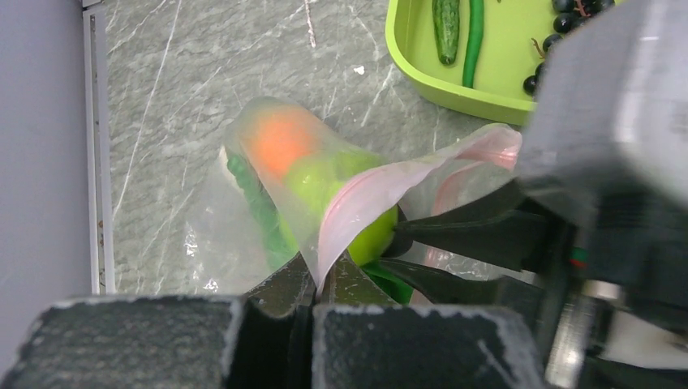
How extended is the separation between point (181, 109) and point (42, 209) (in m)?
0.193

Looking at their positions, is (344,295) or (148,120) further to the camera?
(148,120)

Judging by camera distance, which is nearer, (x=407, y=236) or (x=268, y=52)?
(x=407, y=236)

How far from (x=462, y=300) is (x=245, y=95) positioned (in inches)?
14.21

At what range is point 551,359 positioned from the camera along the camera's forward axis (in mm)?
95

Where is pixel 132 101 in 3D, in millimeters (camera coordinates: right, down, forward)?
(-268, -121, 442)

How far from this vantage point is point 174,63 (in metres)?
0.444

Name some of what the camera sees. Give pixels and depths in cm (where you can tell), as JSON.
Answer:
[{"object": "pink zipper", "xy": [381, 182]}, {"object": "zip-top bag", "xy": [211, 219], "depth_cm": 38.3}]

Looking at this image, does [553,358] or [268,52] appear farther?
[268,52]

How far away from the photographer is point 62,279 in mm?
398

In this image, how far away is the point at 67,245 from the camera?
0.417m

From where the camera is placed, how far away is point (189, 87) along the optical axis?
43.2 centimetres

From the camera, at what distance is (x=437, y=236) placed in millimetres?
186

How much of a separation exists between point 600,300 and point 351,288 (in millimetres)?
70

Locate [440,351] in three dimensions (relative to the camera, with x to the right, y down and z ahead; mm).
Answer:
(9, 14, 31)

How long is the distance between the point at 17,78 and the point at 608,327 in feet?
1.918

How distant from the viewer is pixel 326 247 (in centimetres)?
11.8

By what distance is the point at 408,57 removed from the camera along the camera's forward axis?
1.222 feet
